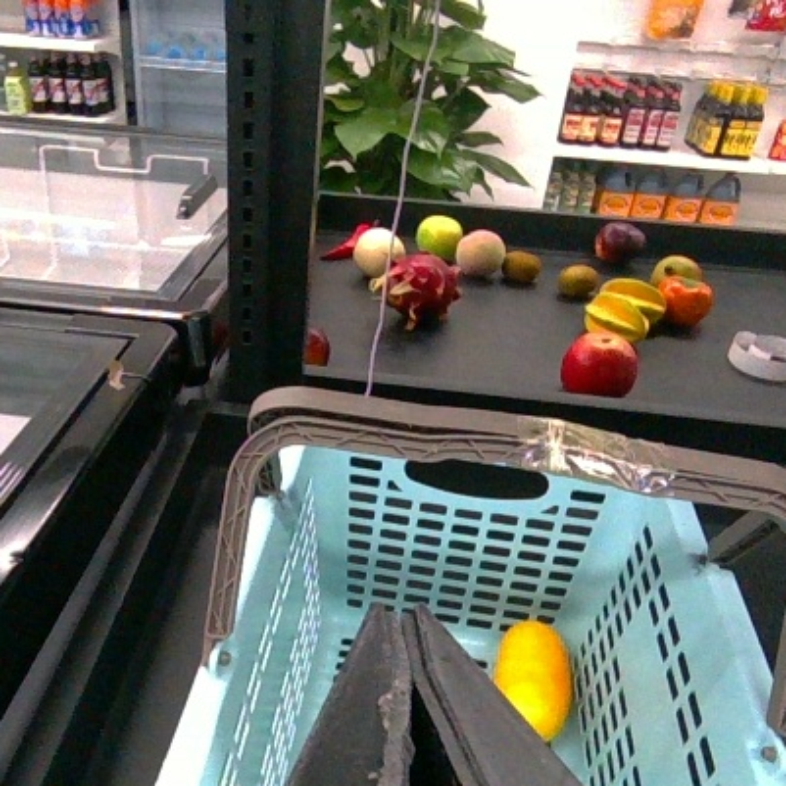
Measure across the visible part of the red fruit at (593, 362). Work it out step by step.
Physical size ≈ 9.3 cm
Edge pixels: (563, 359), (637, 368)
Size in pixels = √((637 − 563)² + (368 − 359)²) = 75 px
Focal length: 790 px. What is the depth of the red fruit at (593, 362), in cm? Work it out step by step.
Depth = focal length × physical size / size in pixels = 790 × 9.3 / 75 = 98.0 cm
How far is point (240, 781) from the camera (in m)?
0.412
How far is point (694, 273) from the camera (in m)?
1.275
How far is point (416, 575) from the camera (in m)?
0.643
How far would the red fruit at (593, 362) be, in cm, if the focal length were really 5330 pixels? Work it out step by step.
Depth = focal length × physical size / size in pixels = 5330 × 9.3 / 75 = 660.9 cm
